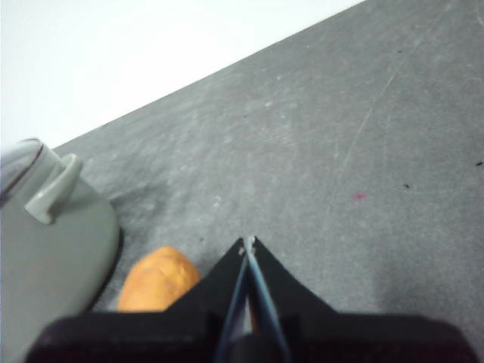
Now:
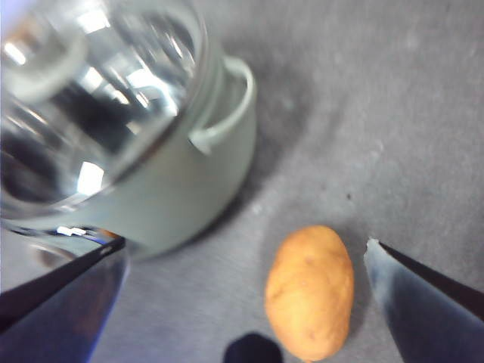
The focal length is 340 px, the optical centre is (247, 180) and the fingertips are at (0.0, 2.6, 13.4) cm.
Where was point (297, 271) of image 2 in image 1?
[136, 279]
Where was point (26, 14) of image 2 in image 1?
out of view
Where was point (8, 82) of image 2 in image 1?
out of view
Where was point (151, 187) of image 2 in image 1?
out of view
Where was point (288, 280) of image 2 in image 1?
[130, 288]
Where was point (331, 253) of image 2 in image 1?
[165, 256]
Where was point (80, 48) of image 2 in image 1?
out of view
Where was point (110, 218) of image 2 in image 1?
out of view
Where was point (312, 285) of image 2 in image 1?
[147, 281]
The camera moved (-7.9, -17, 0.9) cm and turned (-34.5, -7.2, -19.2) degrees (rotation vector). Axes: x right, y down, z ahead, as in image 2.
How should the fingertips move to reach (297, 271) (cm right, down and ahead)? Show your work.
Same point in image 1: (136, 279)
Lens distortion: small
With the camera's turn undone = (136, 279) rotated by (34.5, 7.2, 19.2) degrees = (188, 35)
Parallax in y = 35 − 271 = -236 px
Pixels from centre = 35 − 180 = -145 px
Depth = (focal length × move down − pixels from centre × move ahead) / parallax = (340 × (-17) − (-145) × 0.9) / (-236) = (-5780 − (-130.5)) / (-236) = -5649.5 / (-236) = 23.9 cm
Right of the camera = (x − centre x) × depth / focal length = (297 − 247) × 23.9 / 340 = 3.5 cm
Down from the camera = (y − centre y) × depth / focal length = (271 − 180) × 23.9 / 340 = 6.4 cm
Offset = (right, down, depth) − fingertips = (3.5, 6.4, 23.9) − (0.0, 2.6, 13.4) = (3.5, 3.8, 10.5) cm
Is that point where the fingertips would close? no
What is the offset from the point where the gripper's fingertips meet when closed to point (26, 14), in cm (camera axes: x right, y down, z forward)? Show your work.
Same point in image 1: out of view, so can't triangulate
Depth by eye ≈ 24.2 cm
Right of the camera = (x − centre x) × depth / focal length = (26 − 247) × 24.2 / 340 = -15.7 cm
Down from the camera = (y − centre y) × depth / focal length = (14 − 180) × 24.2 / 340 = -11.8 cm
Offset = (right, down, depth) − fingertips = (-15.7, -11.8, 24.2) − (0.0, 2.6, 13.4) = (-15.7, -14.4, 10.8) cm
Is that point where the fingertips would close? no
